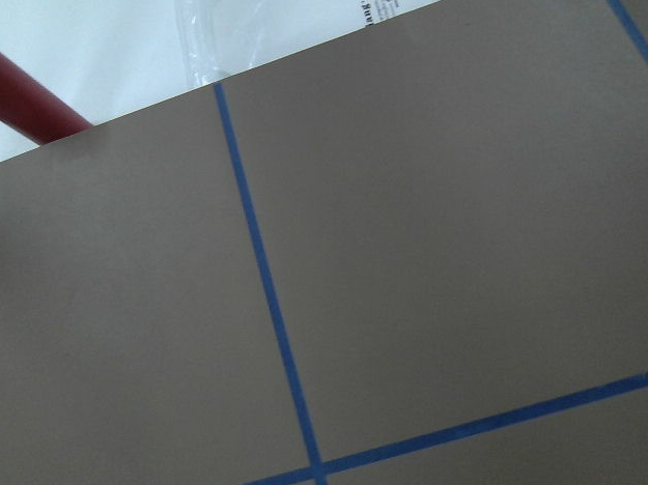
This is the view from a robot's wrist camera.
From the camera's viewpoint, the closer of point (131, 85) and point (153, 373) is point (153, 373).
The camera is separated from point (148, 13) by 0.689 m.
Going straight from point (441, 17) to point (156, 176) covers 0.334 m.
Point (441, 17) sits 0.491 m from the camera.
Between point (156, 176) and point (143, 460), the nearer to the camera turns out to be point (143, 460).
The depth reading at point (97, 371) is 0.450 m.
